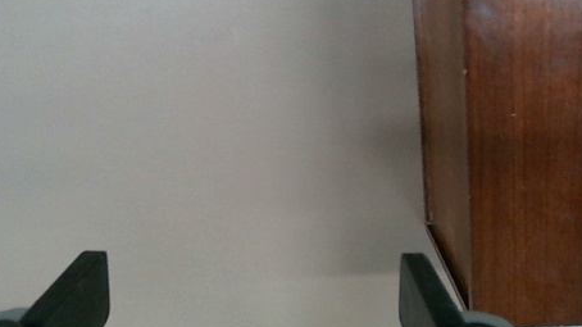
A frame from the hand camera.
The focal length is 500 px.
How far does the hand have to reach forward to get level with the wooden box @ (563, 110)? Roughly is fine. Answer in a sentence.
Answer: The axial distance from the jaws to the wooden box @ (563, 110) is 0.23 m.
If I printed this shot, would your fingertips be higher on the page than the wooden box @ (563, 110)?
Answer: No.
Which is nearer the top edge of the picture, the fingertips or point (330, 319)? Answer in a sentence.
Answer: The fingertips are closer to the top edge than point (330, 319).
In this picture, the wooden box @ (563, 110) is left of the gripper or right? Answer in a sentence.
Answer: Relative to the end effector, the wooden box @ (563, 110) falls on the right.
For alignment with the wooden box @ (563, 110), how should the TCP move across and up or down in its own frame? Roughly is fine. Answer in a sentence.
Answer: In gripper coordinates, pointing the fingers straight at the wooden box @ (563, 110) calls for a shift of 0.23 m to the right and 0.03 m up.
